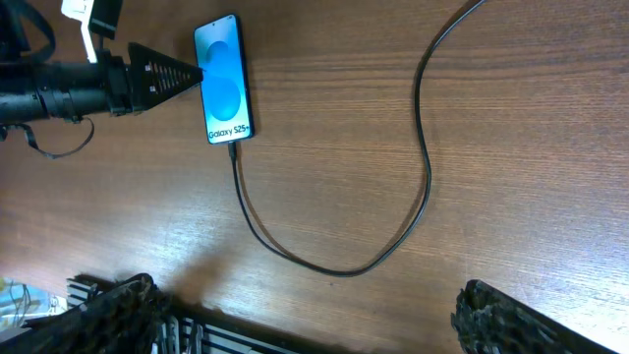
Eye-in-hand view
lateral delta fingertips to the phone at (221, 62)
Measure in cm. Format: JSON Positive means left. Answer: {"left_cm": 12.1}
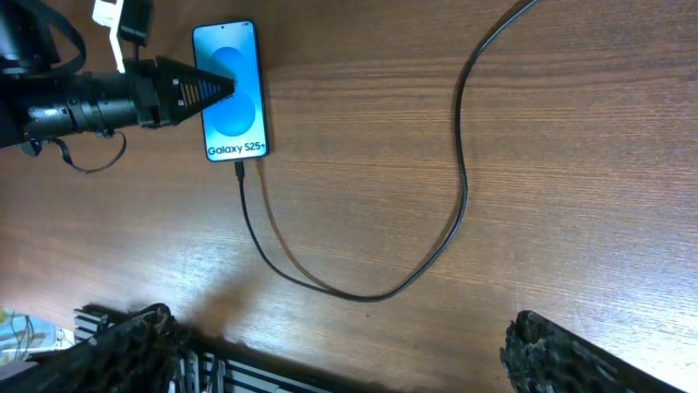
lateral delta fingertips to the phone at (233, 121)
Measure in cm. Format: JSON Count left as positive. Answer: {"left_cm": 13.5}
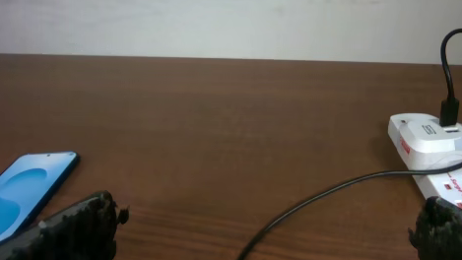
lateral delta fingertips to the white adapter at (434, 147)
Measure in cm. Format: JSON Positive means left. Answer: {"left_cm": -15.8}
